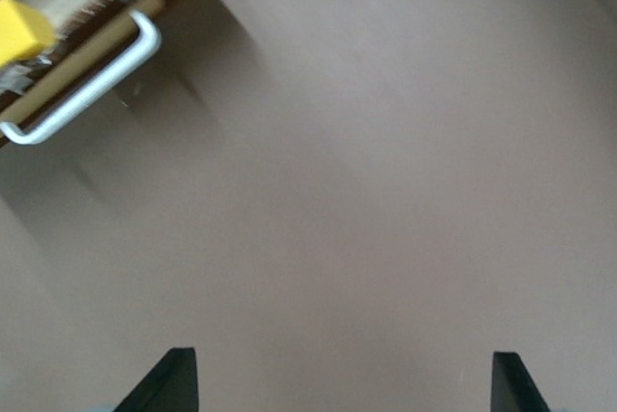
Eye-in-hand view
Operator: So is the white handle at pixel [143, 48] left of the fingers, or right of them?
Robot: left
Operator: If the end effector should aim straight at the yellow block at pixel [8, 33], what in-plane move is needed, in millimetres? Number only. Count left and up as positive.
Robot: (300, 153)
Operator: Along the line the hand is pointing, how far ahead of the fingertips does the yellow block at pixel [8, 33] lie, in millimetres? Number only.
Robot: 275
Operator: Let me know the depth of the white handle at pixel [143, 48]. Answer in millimetres. Number only.
Robot: 452
